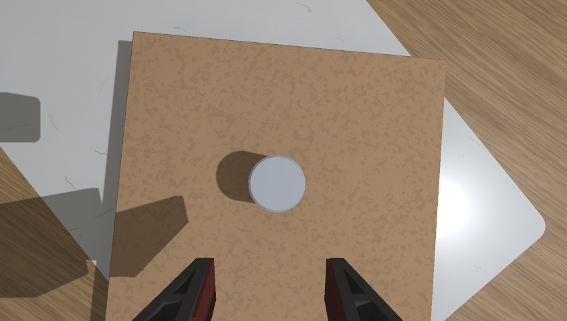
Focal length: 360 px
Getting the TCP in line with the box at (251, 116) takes 16 mm to the left and 29 mm up.
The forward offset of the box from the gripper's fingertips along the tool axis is 147 mm.
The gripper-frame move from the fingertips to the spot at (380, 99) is 76 mm to the right, 40 mm up and 153 mm forward.
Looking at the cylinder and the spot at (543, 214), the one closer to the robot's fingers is the cylinder.
